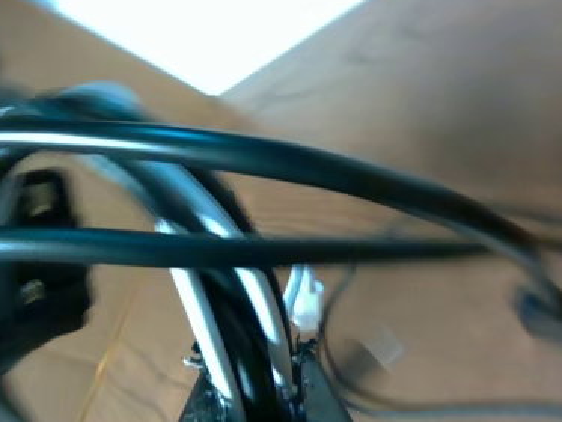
> How far away from the viewer does pixel 531,14 sit? Reply in plain English.
Maybe 38.2 centimetres.
> Say which is nearer to the lens: pixel 491,183 or pixel 6,3. Reply in plain English.
Pixel 491,183.
> How far does pixel 526,56 sit from pixel 6,3? Reply in plain English.
Just about 86.5 centimetres.
> Which of these is closer to the viewer: pixel 21,370 or pixel 317,317? Reply in plain English.
The closer one is pixel 317,317.
> how about pixel 526,56, is it farther than 23 centimetres from the camera
True or false?
true
> In the actual world, pixel 531,14 is how far from pixel 317,317? Reply in plain English.
29.5 centimetres
